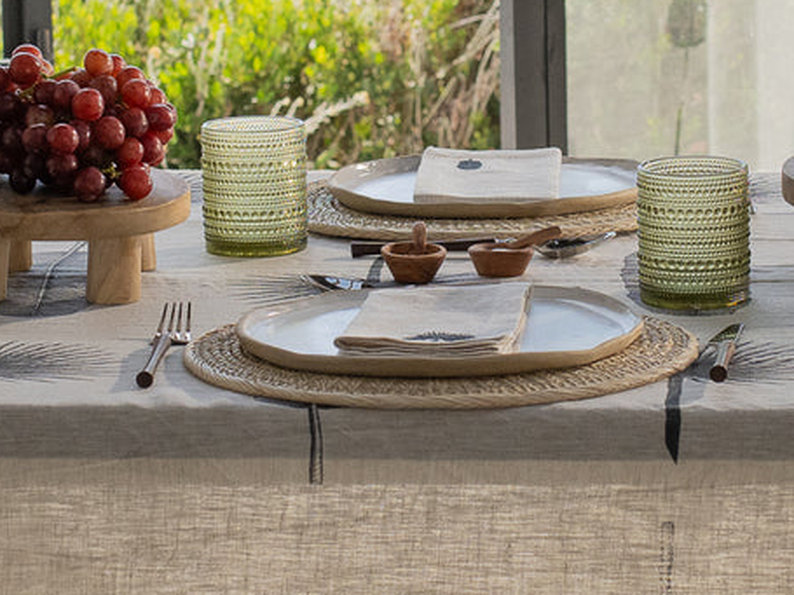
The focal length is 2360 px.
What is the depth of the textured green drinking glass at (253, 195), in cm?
177.3
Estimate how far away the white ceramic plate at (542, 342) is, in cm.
144.2
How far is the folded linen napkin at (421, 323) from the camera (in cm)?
144.9
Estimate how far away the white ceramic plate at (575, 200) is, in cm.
188.3
